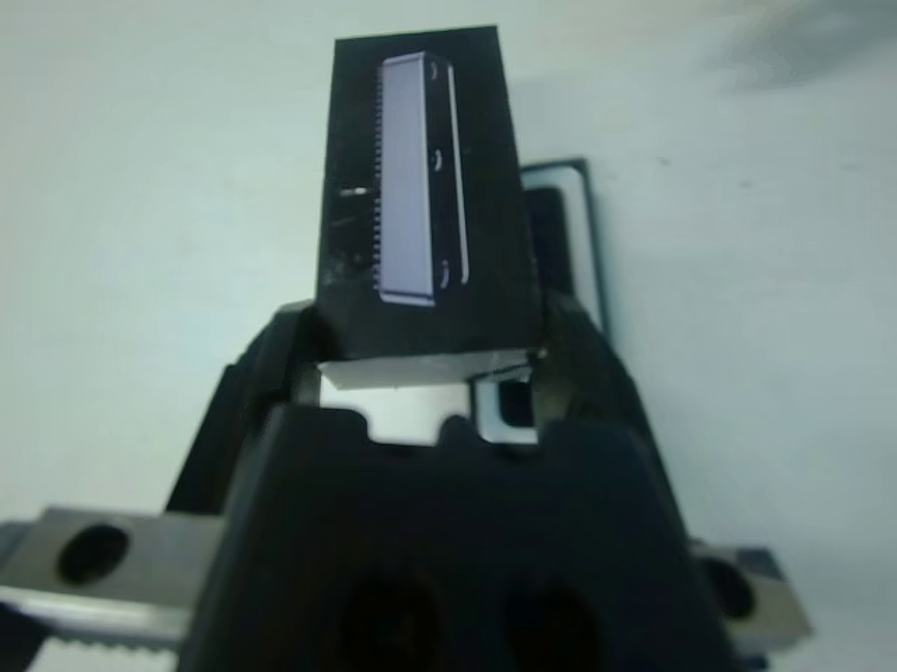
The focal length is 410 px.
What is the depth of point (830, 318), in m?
0.142
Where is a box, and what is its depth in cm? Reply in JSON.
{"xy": [428, 300], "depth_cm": 10.2}
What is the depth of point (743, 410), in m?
0.143
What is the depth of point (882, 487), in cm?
12.6
